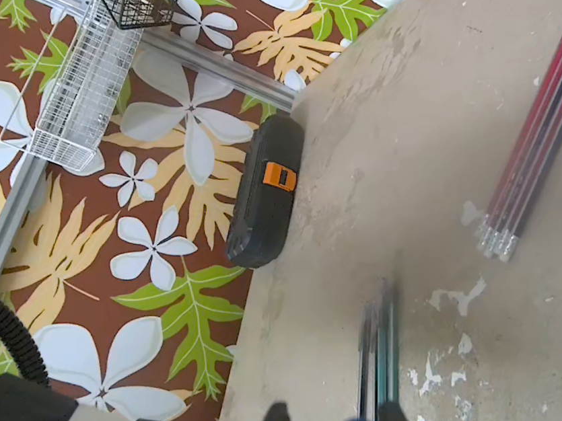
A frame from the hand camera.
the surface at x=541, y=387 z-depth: 10.7 in.
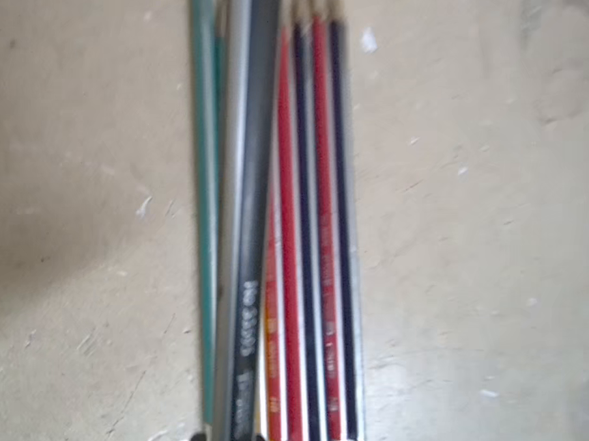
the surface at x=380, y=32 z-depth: 7.3 in.
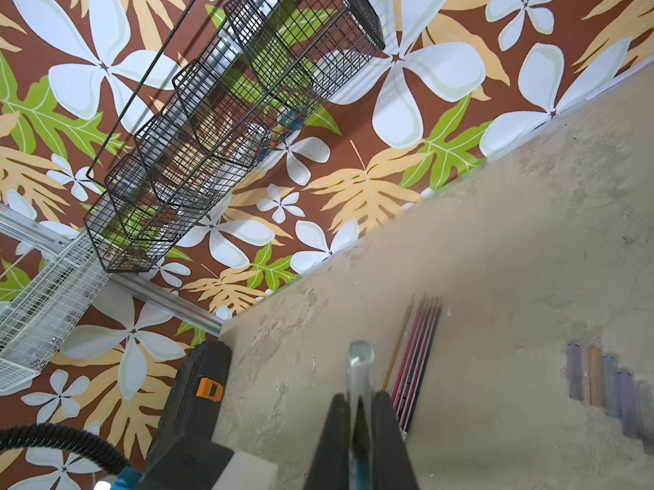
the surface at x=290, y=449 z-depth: 18.8 in.
